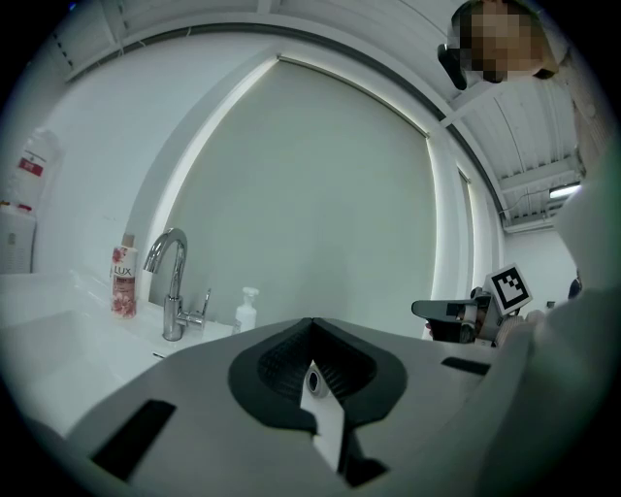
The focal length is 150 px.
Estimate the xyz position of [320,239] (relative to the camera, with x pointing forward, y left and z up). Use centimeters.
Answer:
(59.2, -3.9, 3.9)

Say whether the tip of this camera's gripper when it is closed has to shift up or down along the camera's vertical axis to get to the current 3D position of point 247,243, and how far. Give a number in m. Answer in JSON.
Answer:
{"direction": "up", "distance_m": 0.074}

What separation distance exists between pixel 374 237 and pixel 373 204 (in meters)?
0.174

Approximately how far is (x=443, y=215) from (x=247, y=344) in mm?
1406

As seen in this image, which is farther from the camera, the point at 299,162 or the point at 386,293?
the point at 386,293

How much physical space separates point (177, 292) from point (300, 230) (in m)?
0.442

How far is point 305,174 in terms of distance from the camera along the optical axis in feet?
1.968

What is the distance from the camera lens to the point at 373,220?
692 mm

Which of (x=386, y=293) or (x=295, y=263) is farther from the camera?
(x=386, y=293)

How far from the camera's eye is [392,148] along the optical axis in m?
0.833

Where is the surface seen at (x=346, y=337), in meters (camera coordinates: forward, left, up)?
(0.077, -0.021, -0.052)

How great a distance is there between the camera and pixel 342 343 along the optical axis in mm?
74

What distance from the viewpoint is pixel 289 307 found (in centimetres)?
52.7

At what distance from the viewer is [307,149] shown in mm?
617

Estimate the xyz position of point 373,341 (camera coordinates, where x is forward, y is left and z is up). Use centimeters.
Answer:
(7.0, -3.5, -5.2)

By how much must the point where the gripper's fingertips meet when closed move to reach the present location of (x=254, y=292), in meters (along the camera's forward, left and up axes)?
(0.199, 0.134, -0.045)

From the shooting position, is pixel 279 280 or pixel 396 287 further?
pixel 396 287

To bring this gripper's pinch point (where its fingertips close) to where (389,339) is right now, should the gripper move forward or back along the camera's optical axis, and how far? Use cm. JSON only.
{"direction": "back", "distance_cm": 4.0}

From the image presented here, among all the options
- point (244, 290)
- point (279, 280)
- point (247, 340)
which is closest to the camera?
point (247, 340)

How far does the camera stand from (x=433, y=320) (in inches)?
6.76

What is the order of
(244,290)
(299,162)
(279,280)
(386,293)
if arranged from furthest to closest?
(386,293)
(299,162)
(279,280)
(244,290)

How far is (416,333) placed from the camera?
0.761m

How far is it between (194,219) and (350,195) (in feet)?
2.191

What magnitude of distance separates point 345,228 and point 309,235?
176 mm

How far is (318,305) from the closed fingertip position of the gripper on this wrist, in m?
0.485

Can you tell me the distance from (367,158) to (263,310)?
0.921 m

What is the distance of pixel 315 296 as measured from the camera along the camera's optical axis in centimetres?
56.3
